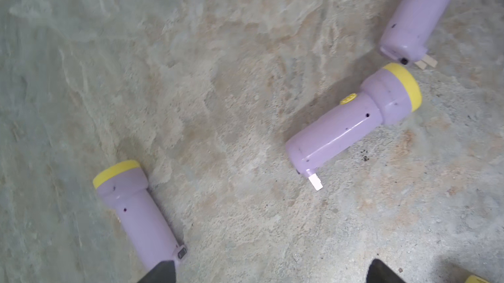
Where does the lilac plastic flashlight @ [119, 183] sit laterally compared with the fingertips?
Left by 15.3cm.
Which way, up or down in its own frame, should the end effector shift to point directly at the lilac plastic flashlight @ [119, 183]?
Down.
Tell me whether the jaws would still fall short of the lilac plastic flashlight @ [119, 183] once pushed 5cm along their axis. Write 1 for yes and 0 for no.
1
